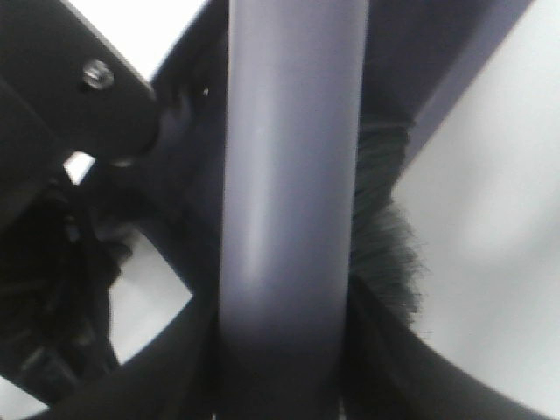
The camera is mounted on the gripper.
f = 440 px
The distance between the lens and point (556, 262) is 16.0 centimeters.
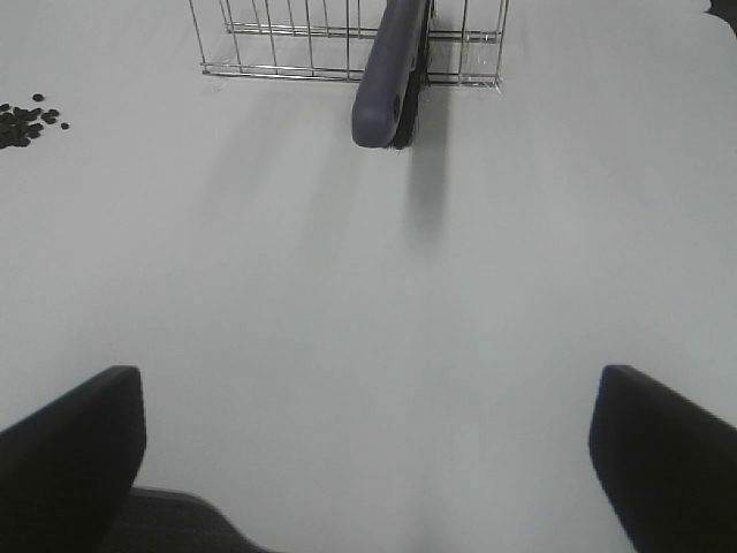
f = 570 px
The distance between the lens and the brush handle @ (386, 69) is 35.4 centimeters.
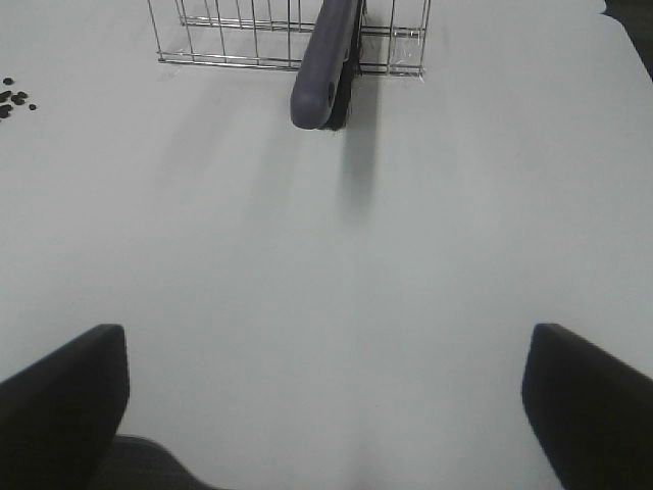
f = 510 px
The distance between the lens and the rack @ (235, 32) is 61.3 centimeters.
